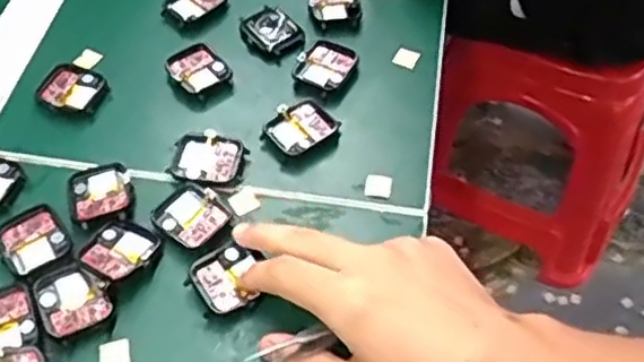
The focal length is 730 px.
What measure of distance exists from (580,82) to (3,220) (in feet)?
2.487

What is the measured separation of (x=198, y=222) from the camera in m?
0.438

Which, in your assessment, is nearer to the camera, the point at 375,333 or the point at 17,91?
the point at 375,333

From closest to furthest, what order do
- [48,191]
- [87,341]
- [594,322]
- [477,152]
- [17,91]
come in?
[87,341] < [48,191] < [17,91] < [594,322] < [477,152]

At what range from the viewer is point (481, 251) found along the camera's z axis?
1.368m

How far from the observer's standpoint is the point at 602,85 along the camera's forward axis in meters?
0.954

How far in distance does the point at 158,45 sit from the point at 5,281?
20.0cm

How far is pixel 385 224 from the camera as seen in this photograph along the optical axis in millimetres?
451

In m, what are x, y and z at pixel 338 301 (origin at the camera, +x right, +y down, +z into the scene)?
(0.007, 0.056, 0.352)

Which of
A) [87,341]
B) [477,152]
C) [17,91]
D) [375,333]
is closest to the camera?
[375,333]

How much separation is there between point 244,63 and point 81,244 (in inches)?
6.86

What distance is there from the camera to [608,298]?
125.7 centimetres

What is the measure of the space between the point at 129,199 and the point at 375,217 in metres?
0.151

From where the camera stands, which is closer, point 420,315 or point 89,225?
point 420,315

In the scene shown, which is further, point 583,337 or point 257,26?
point 257,26

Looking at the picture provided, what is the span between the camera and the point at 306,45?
529 millimetres

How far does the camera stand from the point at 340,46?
52.5 centimetres

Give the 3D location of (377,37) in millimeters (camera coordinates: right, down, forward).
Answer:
(41, -105, 532)

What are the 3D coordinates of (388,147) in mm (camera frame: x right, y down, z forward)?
(43, -22, 481)

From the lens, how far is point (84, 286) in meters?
0.417

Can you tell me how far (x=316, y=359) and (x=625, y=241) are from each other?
1105 millimetres

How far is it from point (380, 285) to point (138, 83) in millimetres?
249

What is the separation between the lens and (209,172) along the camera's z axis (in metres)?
0.460
